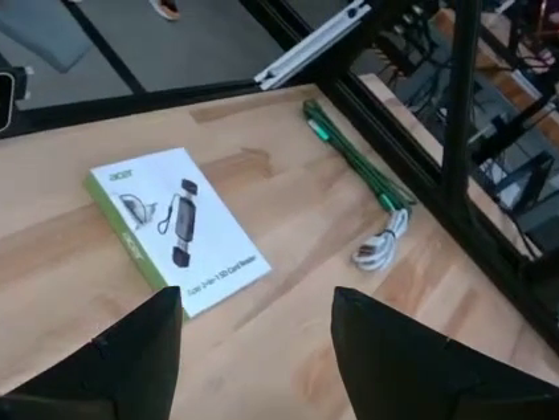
How much more must the gripper move forward for its fingers to be level with the green-edged white box at pixel (192, 249)?
6 inches
On which side, left or right, of the fingers is the green-edged white box at pixel (192, 249)?
Left
